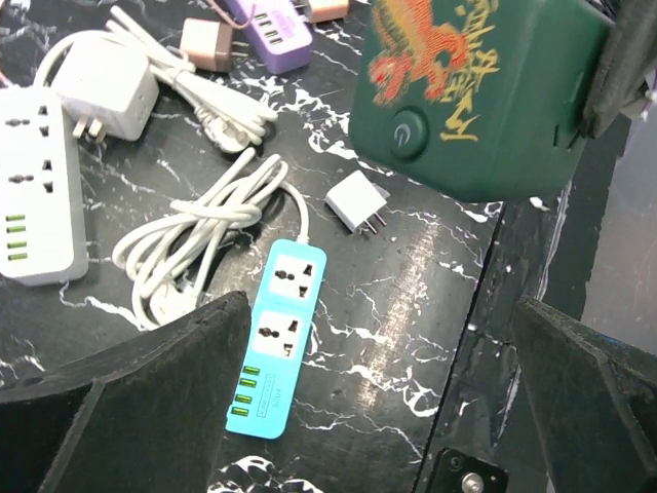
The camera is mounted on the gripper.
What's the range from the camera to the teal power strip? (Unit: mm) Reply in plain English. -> Its depth is about 358 mm.
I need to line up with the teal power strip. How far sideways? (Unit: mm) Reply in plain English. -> Just about 89 mm to the left.
